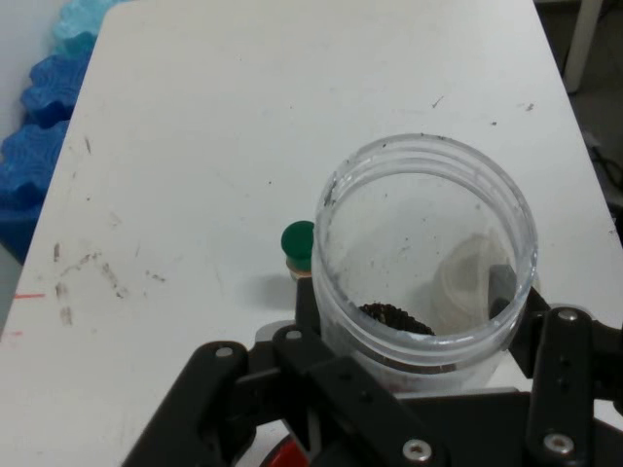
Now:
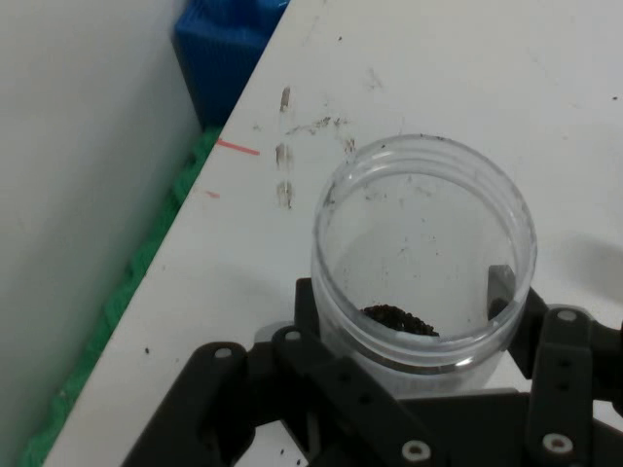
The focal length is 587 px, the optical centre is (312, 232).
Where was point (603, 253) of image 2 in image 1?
[272, 282]
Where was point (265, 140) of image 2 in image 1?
[47, 284]
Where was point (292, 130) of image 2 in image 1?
[65, 271]
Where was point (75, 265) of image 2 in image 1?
out of view
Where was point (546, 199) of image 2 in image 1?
[235, 260]
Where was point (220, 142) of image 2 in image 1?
[16, 296]
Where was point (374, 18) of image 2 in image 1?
[109, 178]
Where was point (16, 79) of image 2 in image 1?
out of view
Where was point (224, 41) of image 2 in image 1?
[23, 220]
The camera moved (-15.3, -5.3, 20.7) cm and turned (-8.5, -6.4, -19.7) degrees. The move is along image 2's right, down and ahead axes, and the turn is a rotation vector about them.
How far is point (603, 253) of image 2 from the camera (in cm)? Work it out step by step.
In image 1: (272, 282)
Lens distortion: small
With the camera's turn undone = (272, 282) rotated by (8.5, 6.4, 19.7) degrees = (337, 191)
Parallax in x = 337 − 603 = -266 px
Pixels from centre = 337 − 312 = 25 px
Depth = (focal length × move right − pixels from centre × move ahead) / parallax = (587 × (-15.3) − 25 × 20.7) / (-266) = (-8981.1 − 517.5) / (-266) = -9498.6 / (-266) = 35.7 cm
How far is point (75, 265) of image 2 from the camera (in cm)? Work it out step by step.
In image 1: out of view, so can't triangulate
Estimated depth ≈ 53.5 cm
